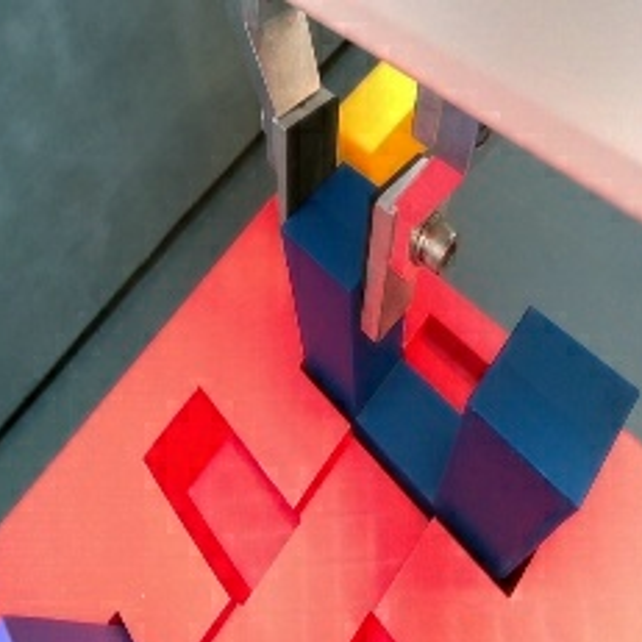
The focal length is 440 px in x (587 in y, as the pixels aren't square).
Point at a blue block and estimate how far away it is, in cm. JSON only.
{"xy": [540, 426], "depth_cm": 10.8}
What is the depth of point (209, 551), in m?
0.202
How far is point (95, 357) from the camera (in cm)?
28.1
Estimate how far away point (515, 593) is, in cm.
14.6
